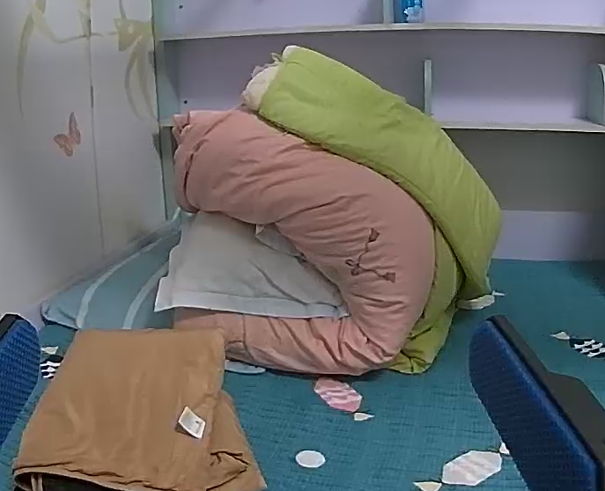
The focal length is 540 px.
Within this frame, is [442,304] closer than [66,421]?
No

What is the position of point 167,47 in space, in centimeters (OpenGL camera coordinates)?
(-42.5, 62.6, -160.2)

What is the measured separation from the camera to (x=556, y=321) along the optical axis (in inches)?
46.58

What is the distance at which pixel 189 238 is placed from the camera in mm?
1144

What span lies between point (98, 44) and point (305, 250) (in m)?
0.81

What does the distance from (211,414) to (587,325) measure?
3.008 feet

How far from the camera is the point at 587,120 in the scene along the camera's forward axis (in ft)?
4.47

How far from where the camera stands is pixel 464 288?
3.753 ft

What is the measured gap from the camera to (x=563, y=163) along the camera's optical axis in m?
1.43

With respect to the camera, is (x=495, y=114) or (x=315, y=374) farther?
(x=495, y=114)

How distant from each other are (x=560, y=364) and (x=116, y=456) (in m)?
0.87

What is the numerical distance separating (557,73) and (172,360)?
4.246ft

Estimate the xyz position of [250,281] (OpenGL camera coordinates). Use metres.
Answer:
(-0.102, -0.071, -1.072)

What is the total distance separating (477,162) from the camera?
58.98 inches

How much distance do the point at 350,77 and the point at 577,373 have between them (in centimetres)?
79.7

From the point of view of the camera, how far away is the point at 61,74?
3.865 feet

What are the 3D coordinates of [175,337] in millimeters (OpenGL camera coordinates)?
(-180, -135, -758)

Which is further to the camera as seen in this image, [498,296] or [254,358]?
[498,296]

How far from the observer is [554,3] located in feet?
4.42

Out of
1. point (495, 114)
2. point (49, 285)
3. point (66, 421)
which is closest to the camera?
point (66, 421)

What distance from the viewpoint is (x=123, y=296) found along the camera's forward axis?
1.20m

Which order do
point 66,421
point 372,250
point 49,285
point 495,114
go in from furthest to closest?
1. point 495,114
2. point 49,285
3. point 372,250
4. point 66,421

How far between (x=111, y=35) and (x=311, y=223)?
2.726 feet
